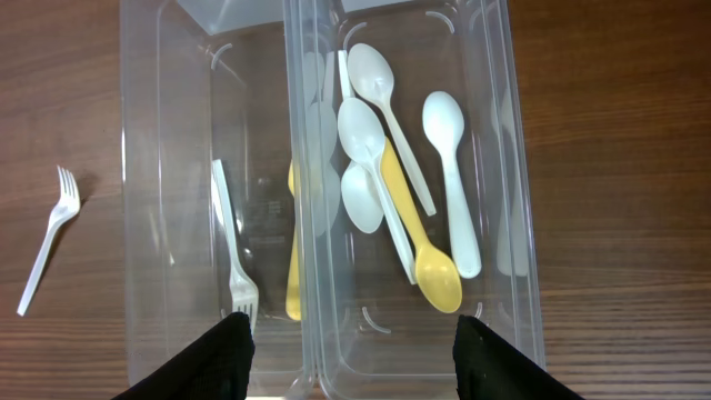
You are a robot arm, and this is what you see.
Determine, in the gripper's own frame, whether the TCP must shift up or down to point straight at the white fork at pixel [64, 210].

down

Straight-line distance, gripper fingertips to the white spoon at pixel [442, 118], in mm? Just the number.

242

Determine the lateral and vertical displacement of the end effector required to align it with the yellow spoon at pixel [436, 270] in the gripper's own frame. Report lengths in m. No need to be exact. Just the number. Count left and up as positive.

[-0.07, -0.10]

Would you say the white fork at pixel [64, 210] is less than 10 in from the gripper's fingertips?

no

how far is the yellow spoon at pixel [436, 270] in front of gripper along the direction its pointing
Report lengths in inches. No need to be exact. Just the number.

7

